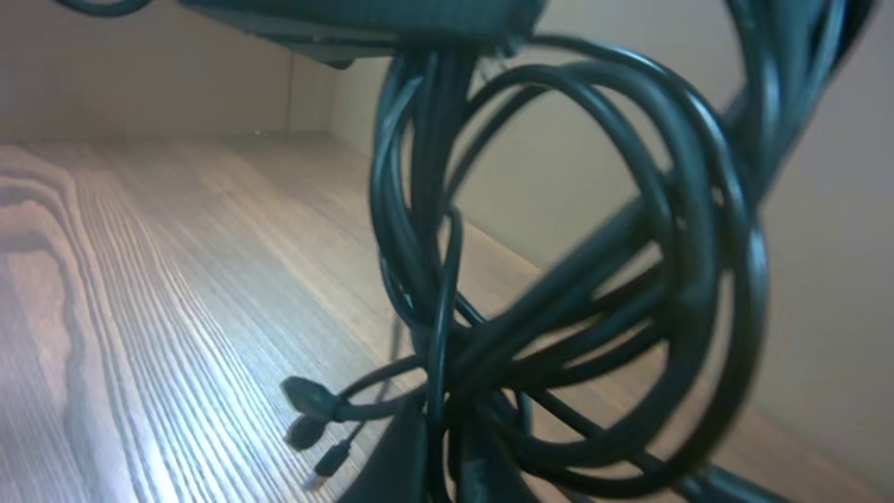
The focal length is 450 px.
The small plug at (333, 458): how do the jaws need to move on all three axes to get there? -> Expressed in the hand's own frame, the displacement to the small plug at (333, 458) is 9.9 cm left, 26.5 cm down and 21.7 cm forward.
